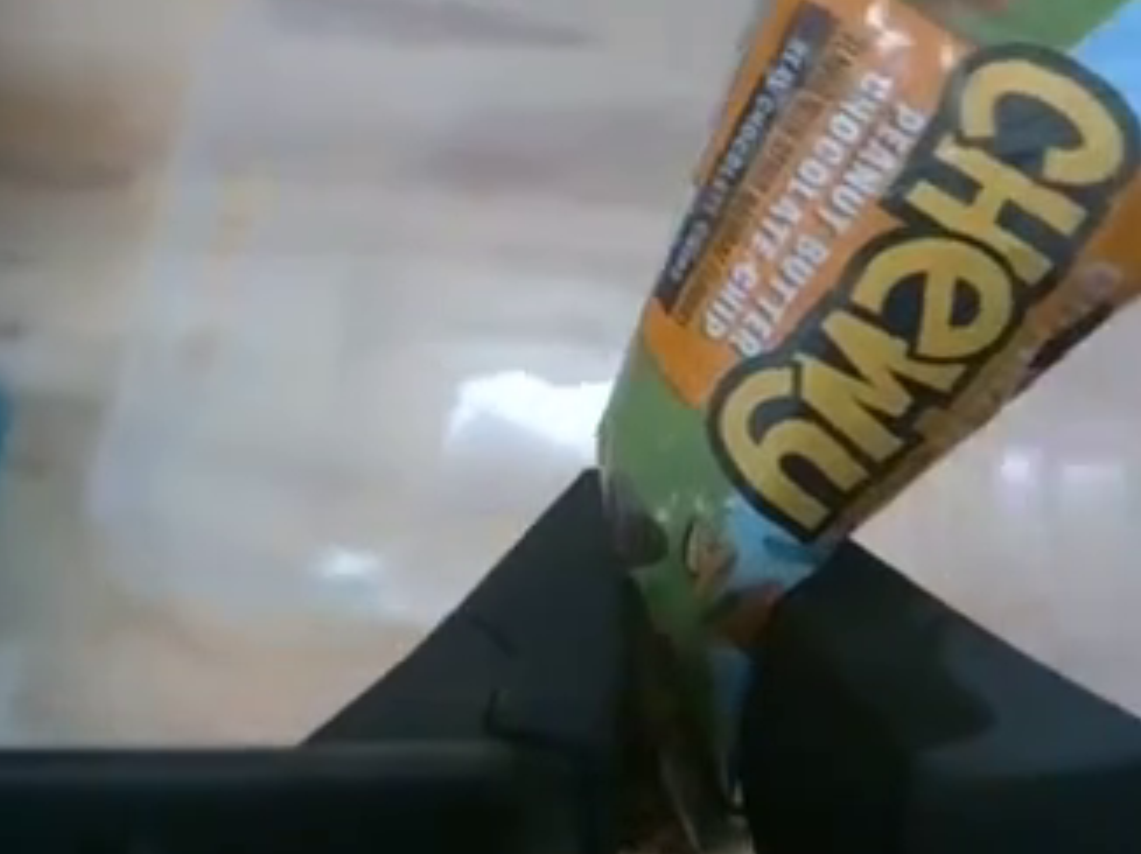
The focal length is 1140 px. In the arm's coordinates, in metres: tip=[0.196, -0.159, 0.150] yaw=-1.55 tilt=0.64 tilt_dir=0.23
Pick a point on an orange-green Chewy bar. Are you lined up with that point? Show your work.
Orange-green Chewy bar: at (974, 208)
Going straight down, the gripper lands at: (668, 511)
Gap right in the picture ≈ 0.021 m
Gap up in the picture ≈ 0.013 m
Picture right, in the arm's axes = (cos(yaw), sin(yaw)) = (cos(-1.55), sin(-1.55)) = (0.021, -1.000)
Picture up, in the arm's axes = (-sin(yaw), cos(yaw)) = (1.000, 0.021)
Move = gap right × picture right + gap up × picture up = 0.021 × (0.021, -1.000) + 0.013 × (1.000, 0.021) = (0.013, -0.021) m
Target = tip + move = (0.196, -0.159) + (0.013, -0.021) = (0.209, -0.180) m
Distance to move = √(0.013² + (-0.021)²) = 0.025 m
Lined up (within 0.02 m)? 0.025 ≥ 0.02, so no
